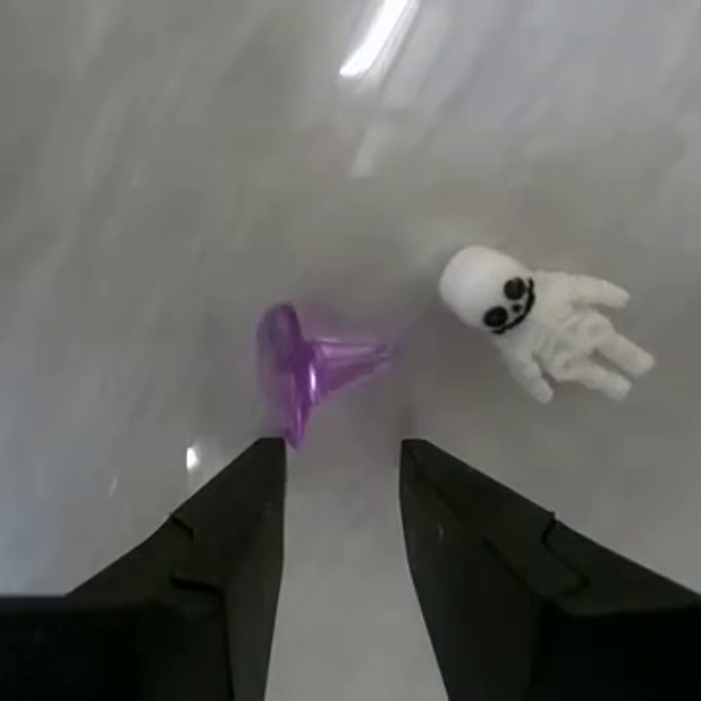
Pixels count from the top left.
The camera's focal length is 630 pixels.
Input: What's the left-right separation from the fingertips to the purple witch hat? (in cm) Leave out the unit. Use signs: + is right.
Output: -0.6
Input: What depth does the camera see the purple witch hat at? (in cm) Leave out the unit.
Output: 10.0
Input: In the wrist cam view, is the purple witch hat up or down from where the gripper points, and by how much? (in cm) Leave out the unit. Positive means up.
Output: +2.0
